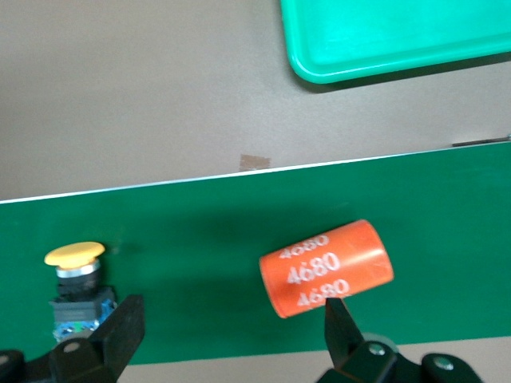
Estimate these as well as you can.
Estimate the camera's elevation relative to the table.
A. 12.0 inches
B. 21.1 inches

A. 12.0 inches

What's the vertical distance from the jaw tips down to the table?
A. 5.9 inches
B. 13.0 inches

A. 5.9 inches

